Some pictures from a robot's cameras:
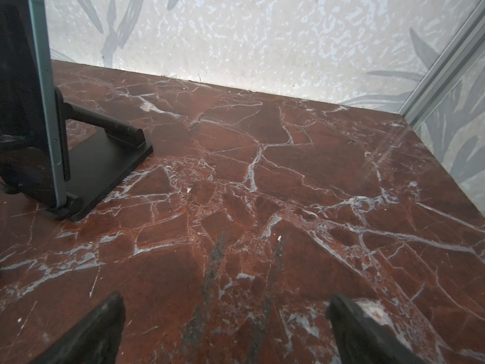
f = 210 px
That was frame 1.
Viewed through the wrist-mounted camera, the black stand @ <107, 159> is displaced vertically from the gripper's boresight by 9 mm up.
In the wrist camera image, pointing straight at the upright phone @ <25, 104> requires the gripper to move up.
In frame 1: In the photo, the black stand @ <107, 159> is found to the left of the gripper.
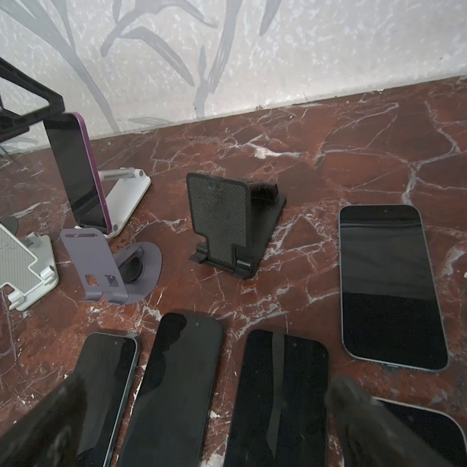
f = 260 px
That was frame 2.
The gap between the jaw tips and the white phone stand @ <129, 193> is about 358 mm.
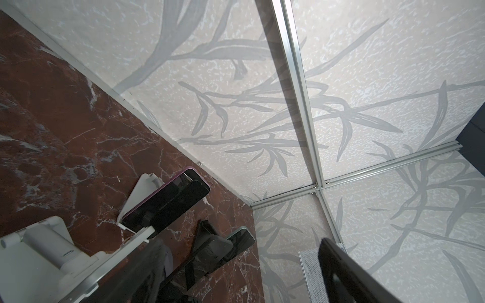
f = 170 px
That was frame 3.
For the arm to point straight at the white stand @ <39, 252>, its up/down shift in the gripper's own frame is 84 mm down.
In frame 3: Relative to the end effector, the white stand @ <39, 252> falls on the left.
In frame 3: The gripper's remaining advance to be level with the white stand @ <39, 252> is 58 mm.
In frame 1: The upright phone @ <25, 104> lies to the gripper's left.
